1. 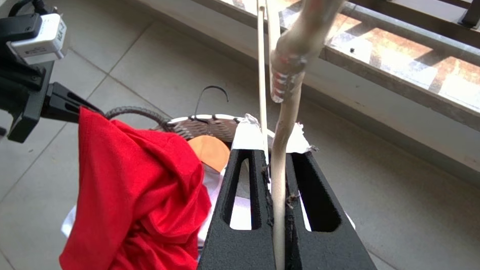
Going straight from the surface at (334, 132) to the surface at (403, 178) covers 0.19 meters.
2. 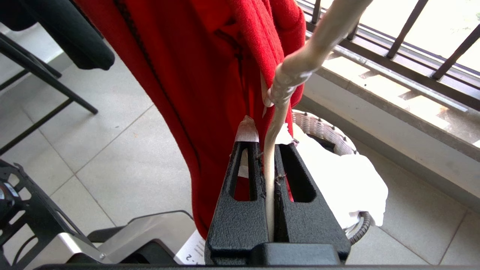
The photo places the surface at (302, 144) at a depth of 0.61 meters.
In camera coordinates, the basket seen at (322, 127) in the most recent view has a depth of 0.64 meters.
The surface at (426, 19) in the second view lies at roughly 0.62 meters from the camera.
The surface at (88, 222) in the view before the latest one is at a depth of 0.41 meters.
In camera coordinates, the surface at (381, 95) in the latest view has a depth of 0.72 meters.
